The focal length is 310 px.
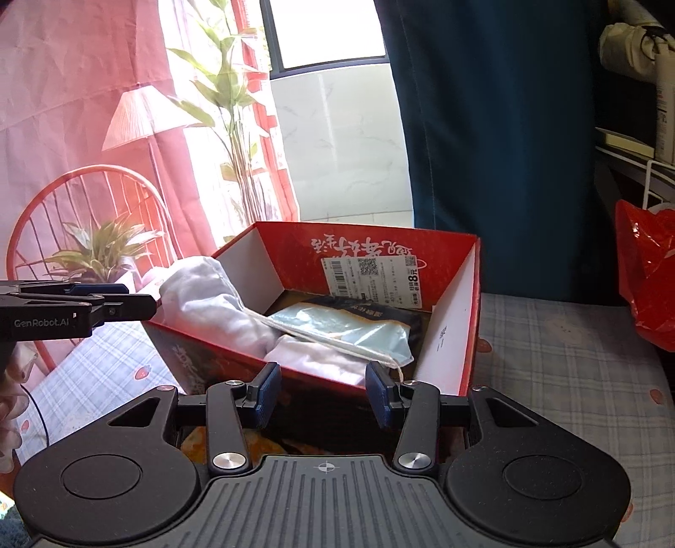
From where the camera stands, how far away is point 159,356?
0.430 meters

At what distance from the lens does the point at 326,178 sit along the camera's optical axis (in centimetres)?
198.8

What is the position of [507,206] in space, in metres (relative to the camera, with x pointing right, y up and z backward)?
(0.255, 0.123, -0.369)

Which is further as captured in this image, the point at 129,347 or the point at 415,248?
the point at 129,347

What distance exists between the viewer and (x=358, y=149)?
1842 mm

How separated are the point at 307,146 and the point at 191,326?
1877mm

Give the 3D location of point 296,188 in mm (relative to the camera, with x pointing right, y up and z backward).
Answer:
(-175, 726, -2061)

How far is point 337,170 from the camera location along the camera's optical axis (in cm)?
194.4

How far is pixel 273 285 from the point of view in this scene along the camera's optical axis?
0.472 m

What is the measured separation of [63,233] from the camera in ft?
1.441

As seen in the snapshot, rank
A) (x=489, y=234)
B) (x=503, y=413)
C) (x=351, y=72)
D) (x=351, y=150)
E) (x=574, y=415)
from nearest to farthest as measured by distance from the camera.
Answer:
(x=503, y=413), (x=574, y=415), (x=489, y=234), (x=351, y=72), (x=351, y=150)

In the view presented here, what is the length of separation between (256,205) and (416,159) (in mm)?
637

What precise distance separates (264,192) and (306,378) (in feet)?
2.814

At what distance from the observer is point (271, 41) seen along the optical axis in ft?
5.099

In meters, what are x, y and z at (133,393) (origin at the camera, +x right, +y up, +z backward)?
(-0.268, -0.139, -0.373)

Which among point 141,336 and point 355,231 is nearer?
point 355,231

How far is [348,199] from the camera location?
6.716 ft

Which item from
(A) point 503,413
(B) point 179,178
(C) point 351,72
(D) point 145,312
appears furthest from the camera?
(C) point 351,72

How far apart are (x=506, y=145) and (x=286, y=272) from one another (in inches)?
14.15

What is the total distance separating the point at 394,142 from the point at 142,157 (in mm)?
1618

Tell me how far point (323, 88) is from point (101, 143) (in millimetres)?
1581

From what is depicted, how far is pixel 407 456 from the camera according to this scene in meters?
0.059

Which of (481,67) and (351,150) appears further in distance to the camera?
(351,150)
